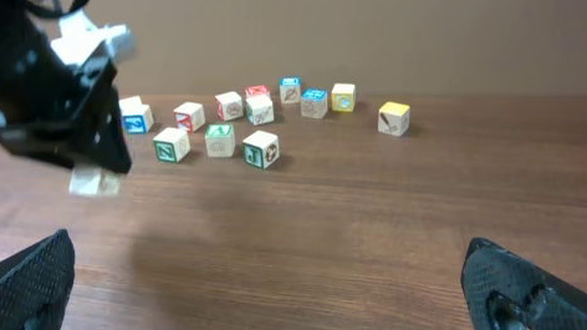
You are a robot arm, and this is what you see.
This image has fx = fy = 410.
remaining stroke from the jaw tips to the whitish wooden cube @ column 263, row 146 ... 32.4cm.
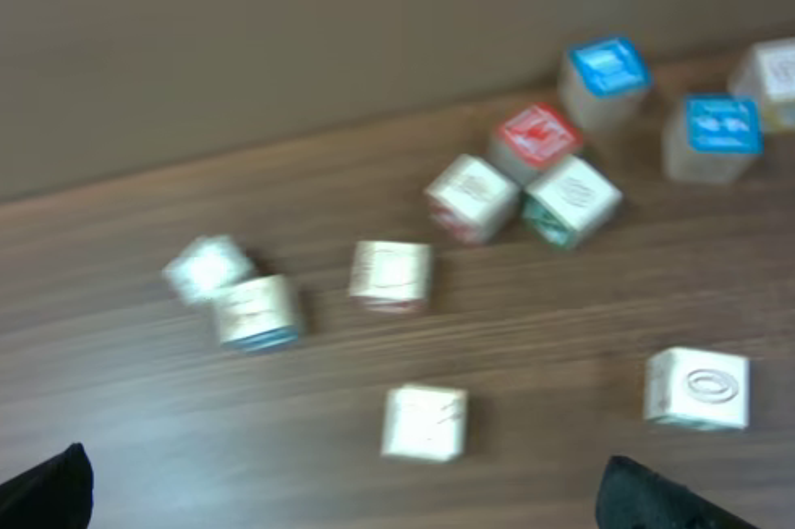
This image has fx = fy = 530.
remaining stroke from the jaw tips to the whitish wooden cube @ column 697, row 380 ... 11.7cm.
